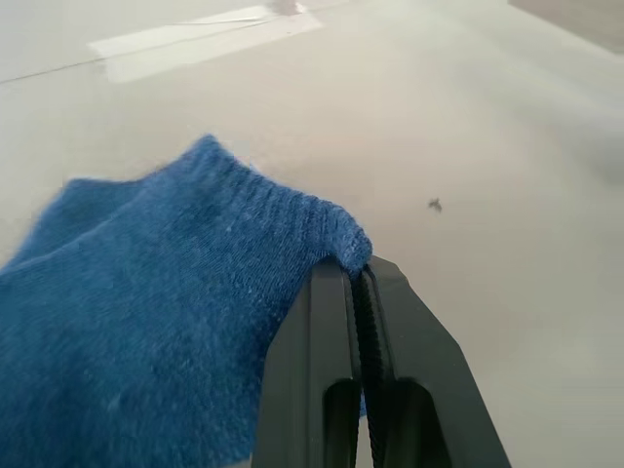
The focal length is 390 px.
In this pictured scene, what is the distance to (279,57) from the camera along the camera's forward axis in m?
0.286

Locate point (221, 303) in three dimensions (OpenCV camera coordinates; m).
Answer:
(-0.024, 0.018, 0.102)

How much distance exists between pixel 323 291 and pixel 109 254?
0.079 meters

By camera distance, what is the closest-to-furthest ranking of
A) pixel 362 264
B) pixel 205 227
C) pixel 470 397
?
pixel 470 397
pixel 362 264
pixel 205 227

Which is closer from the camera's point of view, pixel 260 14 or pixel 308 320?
pixel 308 320

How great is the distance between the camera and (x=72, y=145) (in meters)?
0.206

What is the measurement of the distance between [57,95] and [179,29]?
115 mm

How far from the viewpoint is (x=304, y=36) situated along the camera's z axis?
1.018 ft

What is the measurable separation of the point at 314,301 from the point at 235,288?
3.8 cm

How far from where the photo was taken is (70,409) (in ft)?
0.301

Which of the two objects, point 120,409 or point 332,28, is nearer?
point 120,409

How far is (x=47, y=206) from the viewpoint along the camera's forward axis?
0.170m

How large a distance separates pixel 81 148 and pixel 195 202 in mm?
126

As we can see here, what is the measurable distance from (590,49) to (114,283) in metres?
0.433

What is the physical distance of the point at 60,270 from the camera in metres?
0.117

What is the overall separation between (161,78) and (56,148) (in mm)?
87

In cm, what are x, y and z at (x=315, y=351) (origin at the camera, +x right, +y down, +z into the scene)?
(0.0, 1.9, 6.1)

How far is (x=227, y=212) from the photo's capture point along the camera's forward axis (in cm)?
11.8

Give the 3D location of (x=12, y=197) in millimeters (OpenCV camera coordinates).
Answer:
(-140, -18, 175)

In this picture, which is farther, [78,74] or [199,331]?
[78,74]

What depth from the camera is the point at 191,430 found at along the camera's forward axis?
88 millimetres

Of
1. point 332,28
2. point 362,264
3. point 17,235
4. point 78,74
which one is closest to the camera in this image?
point 362,264

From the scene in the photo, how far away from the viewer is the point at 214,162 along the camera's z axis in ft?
0.441
